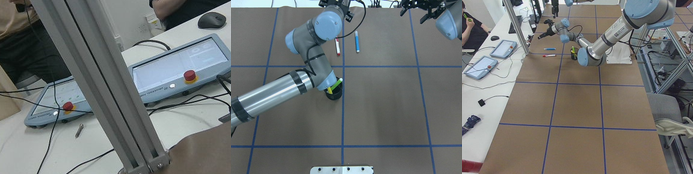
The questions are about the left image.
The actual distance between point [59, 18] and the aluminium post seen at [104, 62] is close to 2.7 inches.
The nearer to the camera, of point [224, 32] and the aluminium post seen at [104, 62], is the aluminium post seen at [104, 62].
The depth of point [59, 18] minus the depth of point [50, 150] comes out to -18.0 inches.
